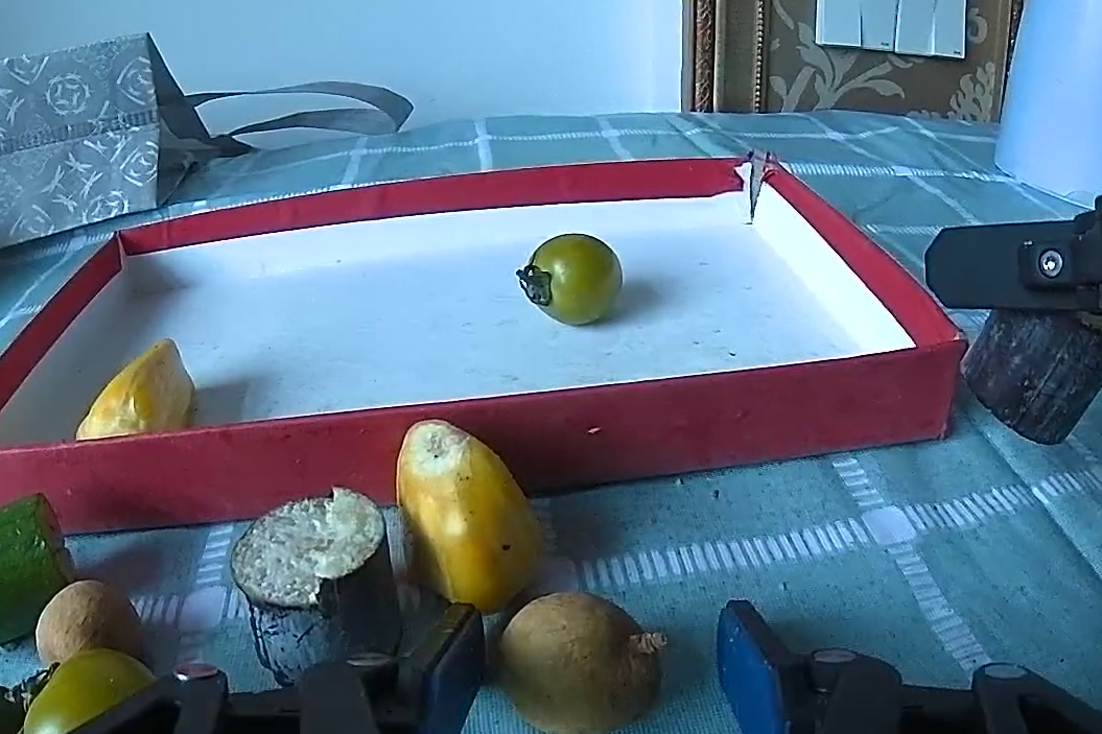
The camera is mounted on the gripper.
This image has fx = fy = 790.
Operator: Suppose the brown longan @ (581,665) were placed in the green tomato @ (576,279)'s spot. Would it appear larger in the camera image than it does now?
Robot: No
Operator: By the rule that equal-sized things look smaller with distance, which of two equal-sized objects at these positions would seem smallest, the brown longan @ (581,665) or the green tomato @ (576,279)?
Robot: The green tomato
